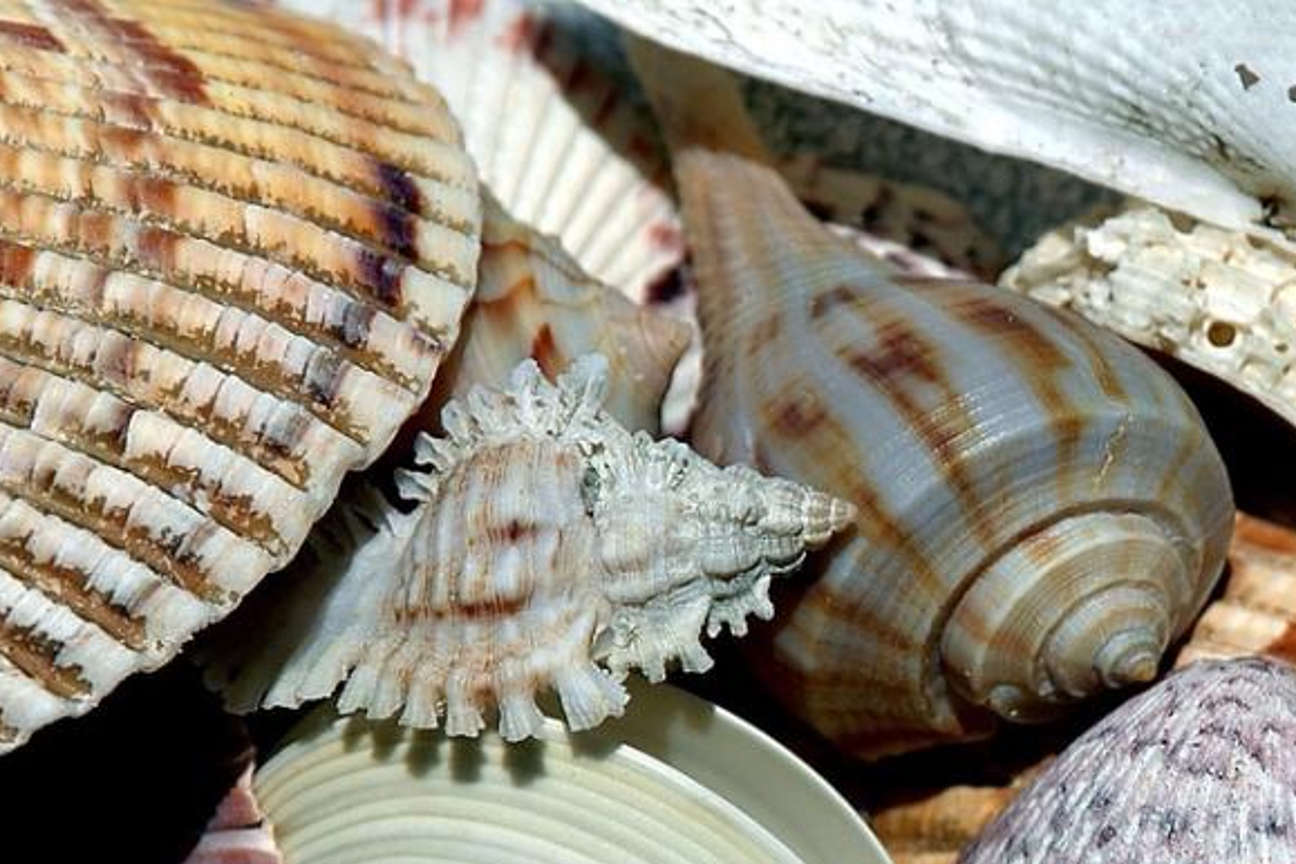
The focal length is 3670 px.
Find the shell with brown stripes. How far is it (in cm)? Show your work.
Pixel: (934, 466)
Edges: (639, 57), (1122, 686)
Apparent span = √((1122 − 639)² + (686 − 57)²) = 793 px
Actual span ≈ 5.4 cm
Depth = focal length × actual span / apparent span = 3670 × 5.4 / 793 = 25.0 cm
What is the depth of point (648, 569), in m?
0.242
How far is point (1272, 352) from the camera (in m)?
0.260
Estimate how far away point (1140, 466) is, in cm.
24.9
